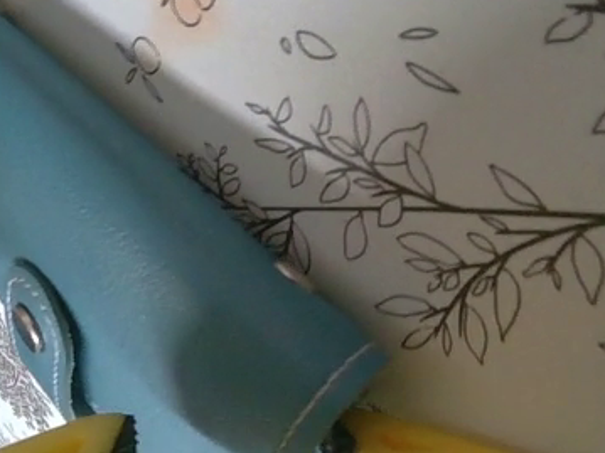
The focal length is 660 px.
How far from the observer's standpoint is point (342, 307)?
0.090 m

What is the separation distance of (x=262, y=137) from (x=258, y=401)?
33mm

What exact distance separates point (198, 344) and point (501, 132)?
1.79 inches

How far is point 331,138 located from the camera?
77mm

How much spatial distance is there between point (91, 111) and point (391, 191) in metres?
0.048

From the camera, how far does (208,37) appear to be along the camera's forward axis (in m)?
0.082

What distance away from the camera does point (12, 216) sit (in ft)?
0.350

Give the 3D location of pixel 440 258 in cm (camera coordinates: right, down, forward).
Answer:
(1.5, 0.3, 7.5)

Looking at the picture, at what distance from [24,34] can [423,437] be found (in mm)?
91

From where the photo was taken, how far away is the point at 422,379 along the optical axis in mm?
87

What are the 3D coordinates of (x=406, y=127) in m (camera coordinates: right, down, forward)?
(0.011, -0.010, 0.070)

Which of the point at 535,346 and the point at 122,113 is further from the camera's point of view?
the point at 122,113

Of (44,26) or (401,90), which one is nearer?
(401,90)

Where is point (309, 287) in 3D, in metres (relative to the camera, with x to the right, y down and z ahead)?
(0.001, 0.008, 0.092)

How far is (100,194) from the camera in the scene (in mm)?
90

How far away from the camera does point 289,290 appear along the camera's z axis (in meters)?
0.084

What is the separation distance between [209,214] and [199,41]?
0.92 inches

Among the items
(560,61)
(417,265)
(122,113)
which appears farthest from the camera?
(122,113)

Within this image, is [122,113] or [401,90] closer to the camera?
[401,90]

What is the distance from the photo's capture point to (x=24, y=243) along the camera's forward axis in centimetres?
10.8

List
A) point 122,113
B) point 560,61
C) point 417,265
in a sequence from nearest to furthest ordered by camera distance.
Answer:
1. point 560,61
2. point 417,265
3. point 122,113

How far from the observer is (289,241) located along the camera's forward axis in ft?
0.298

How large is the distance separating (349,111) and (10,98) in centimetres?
5.7
